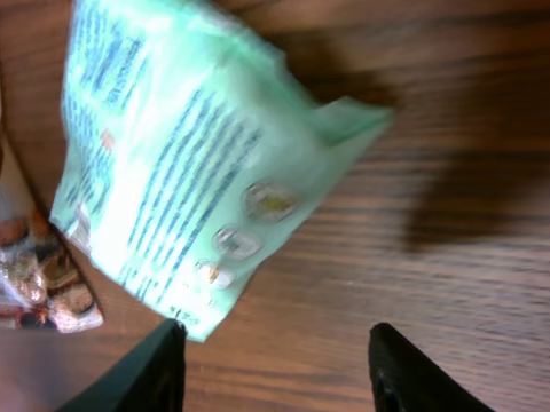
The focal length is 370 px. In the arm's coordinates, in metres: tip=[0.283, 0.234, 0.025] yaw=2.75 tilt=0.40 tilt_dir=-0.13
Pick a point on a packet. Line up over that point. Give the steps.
Packet: at (212, 155)
Spot straight below the gripper: (327, 263)
Gap right in the image ≈ -0.020 m
Gap up in the image ≈ 0.046 m
Image right, in the arm's axes = (cos(yaw), sin(yaw)) = (cos(2.75), sin(2.75)) = (-0.924, 0.382)
Image up, in the arm's axes = (-sin(yaw), cos(yaw)) = (-0.382, -0.924)
Move = gap right · image right + gap up · image up = -0.020 · (-0.924, 0.382) + 0.046 · (-0.382, -0.924) = (0.001, -0.050) m
Target = tip + move = (0.283, 0.234) + (0.001, -0.050) = (0.284, 0.184) m
Length of the move = √(0.001² + (-0.050)²) = 0.050 m
Already lined up (within 0.02 m)? 0.050 ≥ 0.02, so no
